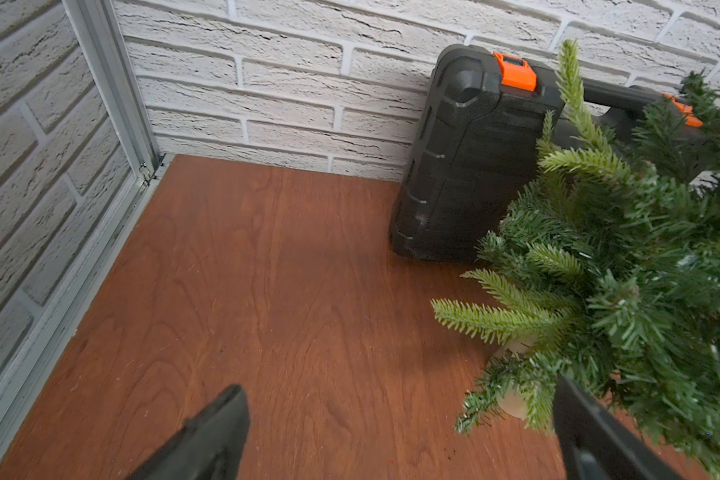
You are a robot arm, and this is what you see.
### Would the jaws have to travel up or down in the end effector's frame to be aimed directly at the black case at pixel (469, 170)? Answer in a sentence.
For pointing at the black case at pixel (469, 170), the required vertical shift in the gripper's own frame is down.

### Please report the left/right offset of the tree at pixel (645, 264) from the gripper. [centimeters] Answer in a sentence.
For the fingers to line up with the tree at pixel (645, 264), the hand should shift 16.7 centimeters to the right.

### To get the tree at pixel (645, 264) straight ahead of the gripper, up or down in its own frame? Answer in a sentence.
For pointing at the tree at pixel (645, 264), the required vertical shift in the tool frame is down.

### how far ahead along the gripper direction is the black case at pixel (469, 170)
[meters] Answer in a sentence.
The gripper's remaining advance to be level with the black case at pixel (469, 170) is 0.279 meters.

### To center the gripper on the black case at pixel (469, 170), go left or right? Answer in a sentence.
To grasp the black case at pixel (469, 170), the jaws have to slide right.

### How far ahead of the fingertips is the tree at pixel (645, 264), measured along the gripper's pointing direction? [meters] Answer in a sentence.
Ignoring sideways offset, the tree at pixel (645, 264) is ahead of the fingertips along the gripper's axis by 0.120 meters.

